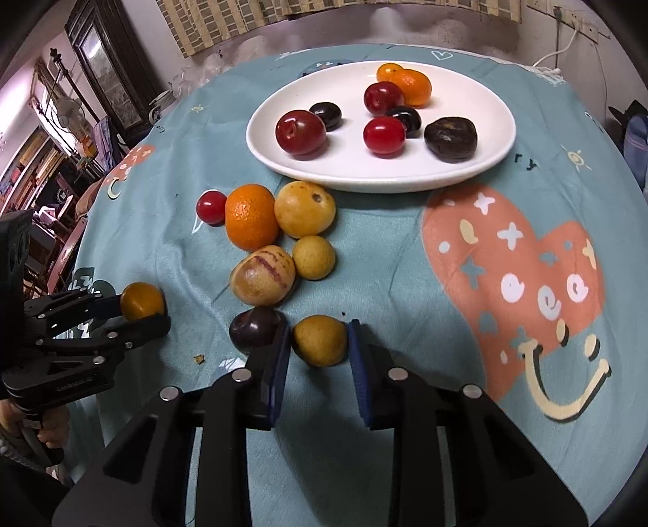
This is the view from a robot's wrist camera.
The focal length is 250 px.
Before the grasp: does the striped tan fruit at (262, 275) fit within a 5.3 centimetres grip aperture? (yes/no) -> Yes
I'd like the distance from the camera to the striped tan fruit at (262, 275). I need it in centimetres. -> 12.7 centimetres
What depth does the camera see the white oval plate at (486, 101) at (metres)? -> 0.169 metres
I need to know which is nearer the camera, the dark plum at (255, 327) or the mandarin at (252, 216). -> The dark plum
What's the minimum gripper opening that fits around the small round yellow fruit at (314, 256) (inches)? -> 1.0 inches
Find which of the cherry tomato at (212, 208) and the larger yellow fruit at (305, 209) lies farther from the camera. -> The cherry tomato
